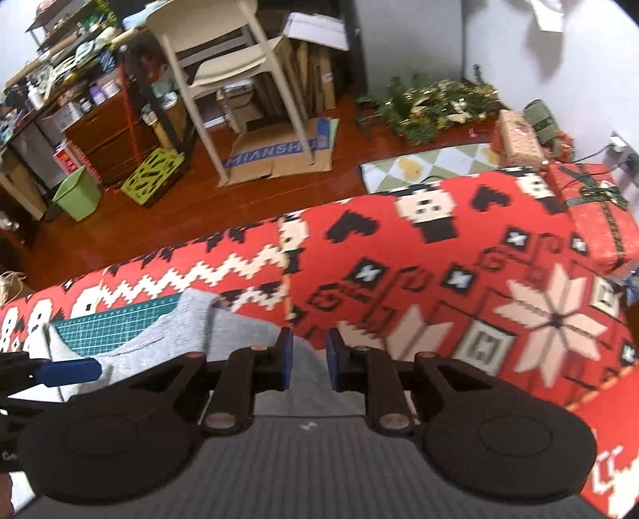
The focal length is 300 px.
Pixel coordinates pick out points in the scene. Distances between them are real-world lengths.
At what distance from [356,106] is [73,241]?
5.553 ft

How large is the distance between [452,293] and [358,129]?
116.0cm

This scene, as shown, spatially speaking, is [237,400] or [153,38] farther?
[153,38]

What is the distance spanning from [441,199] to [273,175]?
951 millimetres

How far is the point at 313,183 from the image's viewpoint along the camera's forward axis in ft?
3.407

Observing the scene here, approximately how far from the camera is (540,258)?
7.01 inches

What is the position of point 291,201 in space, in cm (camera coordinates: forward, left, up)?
(101.4, 5.7, 21.0)

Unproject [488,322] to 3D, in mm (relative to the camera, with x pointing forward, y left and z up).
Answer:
(167, -119, -40)

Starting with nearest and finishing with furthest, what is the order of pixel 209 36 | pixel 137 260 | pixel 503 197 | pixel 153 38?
pixel 503 197 < pixel 137 260 < pixel 209 36 < pixel 153 38

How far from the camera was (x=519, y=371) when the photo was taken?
0.142 metres

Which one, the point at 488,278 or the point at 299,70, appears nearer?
the point at 488,278

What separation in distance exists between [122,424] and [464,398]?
77 millimetres

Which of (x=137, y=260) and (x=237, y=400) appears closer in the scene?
(x=237, y=400)

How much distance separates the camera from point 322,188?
3.330 ft

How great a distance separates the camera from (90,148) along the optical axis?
4.115ft

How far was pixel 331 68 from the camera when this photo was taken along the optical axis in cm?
120.4

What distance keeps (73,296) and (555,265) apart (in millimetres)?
498

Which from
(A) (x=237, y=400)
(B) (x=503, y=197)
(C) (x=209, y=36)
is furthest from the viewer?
(C) (x=209, y=36)

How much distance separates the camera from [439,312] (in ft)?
0.594

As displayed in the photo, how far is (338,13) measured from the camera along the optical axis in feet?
3.103

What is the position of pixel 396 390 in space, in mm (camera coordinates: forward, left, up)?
(68, -23, -33)

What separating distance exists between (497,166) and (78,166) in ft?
7.388

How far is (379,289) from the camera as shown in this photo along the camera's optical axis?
20.2cm
